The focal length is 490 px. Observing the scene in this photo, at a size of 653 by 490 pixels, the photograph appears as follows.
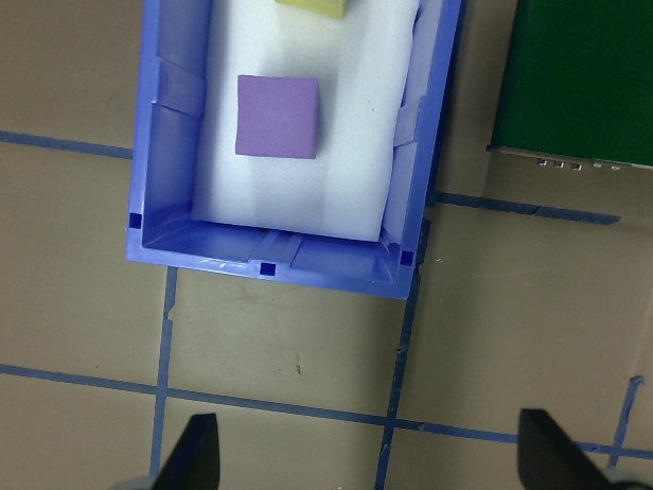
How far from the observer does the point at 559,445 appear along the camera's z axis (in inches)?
4.69

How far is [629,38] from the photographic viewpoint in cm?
37.0

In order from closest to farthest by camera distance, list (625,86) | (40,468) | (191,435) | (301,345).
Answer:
(191,435)
(625,86)
(301,345)
(40,468)

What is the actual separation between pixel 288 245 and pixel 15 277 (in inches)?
11.73

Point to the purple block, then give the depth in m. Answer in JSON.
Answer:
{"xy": [278, 116], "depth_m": 0.368}

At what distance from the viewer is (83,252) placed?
1.590 feet

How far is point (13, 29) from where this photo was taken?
0.45 m

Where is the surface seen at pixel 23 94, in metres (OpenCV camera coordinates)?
(-0.284, -0.141, 0.460)

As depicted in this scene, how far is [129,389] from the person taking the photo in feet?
1.67

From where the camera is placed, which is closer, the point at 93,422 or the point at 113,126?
the point at 113,126

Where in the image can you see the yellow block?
(310, 1)

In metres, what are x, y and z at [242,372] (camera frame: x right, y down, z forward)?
(-0.086, 0.131, 0.501)

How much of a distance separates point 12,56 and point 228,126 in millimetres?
221

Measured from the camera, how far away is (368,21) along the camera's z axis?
1.342ft

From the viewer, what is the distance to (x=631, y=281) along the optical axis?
473mm

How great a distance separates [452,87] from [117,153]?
0.32 m

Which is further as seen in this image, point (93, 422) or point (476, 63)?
point (93, 422)

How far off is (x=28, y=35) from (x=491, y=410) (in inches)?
22.62

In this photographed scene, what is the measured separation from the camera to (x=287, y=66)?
416 millimetres
